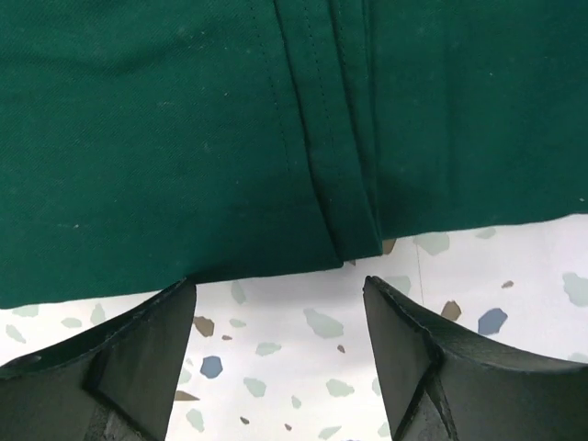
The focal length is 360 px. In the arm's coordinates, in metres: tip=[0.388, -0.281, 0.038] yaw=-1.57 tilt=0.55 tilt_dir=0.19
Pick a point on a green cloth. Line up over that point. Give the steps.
Green cloth: pixel (211, 141)
Spot straight below the gripper: (280, 282)
Offset right in the picture ≈ -0.021 m
Offset up in the picture ≈ 0.058 m
Picture right, in the arm's axes = (cos(yaw), sin(yaw)) = (cos(-1.57), sin(-1.57)) = (0.001, -1.000)
Picture up, in the arm's axes = (-sin(yaw), cos(yaw)) = (1.000, 0.001)
Move = offset right × picture right + offset up × picture up = -0.021 × (0.001, -1.000) + 0.058 × (1.000, 0.001) = (0.058, 0.021) m
Goal = tip + move = (0.388, -0.281) + (0.058, 0.021) = (0.446, -0.260) m
Distance to move = √(0.058² + 0.021²) = 0.062 m
Lined up already (within 0.02 m)? 0.062 ≥ 0.02, so no
